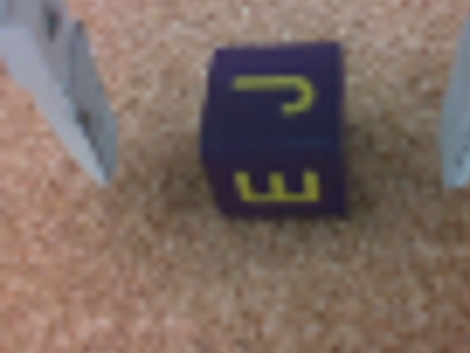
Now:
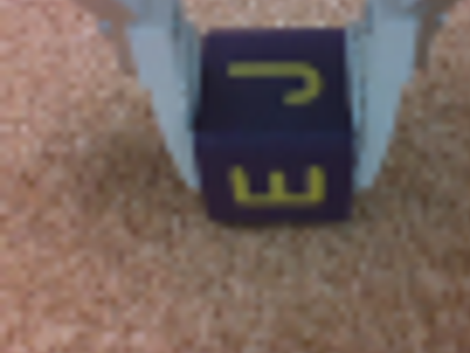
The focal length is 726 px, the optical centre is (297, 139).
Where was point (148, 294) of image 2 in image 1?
[174, 282]
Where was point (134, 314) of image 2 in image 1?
[164, 301]
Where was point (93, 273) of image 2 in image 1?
[123, 267]
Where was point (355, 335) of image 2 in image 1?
[363, 304]
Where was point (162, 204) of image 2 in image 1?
[180, 201]
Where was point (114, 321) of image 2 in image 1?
[146, 308]
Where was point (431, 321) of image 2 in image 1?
[430, 286]
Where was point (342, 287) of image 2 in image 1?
[347, 264]
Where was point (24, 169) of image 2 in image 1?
[52, 179]
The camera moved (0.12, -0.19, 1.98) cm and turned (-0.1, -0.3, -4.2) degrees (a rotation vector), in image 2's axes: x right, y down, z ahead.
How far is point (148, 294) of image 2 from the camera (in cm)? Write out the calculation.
Same point in image 1: (174, 282)
Lens distortion: small
Corrected for the turn = (174, 282) rotated by (0.1, 0.3, 4.2) degrees = (168, 271)
Shift in y = 271 − 294 = -23 px
Pixels from centre = 271 − 139 = 132 px
Depth = (focal length × move down − pixels from centre × move ahead) / shift = (726 × (-0.19) − 132 × 1.98) / (-23) = (-137.94 − 261.36) / (-23) = -399.3 / (-23) = 17.4 cm
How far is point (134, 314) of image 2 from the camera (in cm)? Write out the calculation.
Same point in image 1: (164, 301)
Lens distortion: small
Corrected for the turn = (164, 301) rotated by (0.1, 0.3, 4.2) degrees = (157, 289)
Shift in y = 289 − 314 = -25 px
Pixels from centre = 289 − 139 = 150 px
Depth = (focal length × move down − pixels from centre × move ahead) / shift = (726 × (-0.19) − 150 × 1.98) / (-25) = (-137.94 − 297) / (-25) = -434.94 / (-25) = 17.4 cm
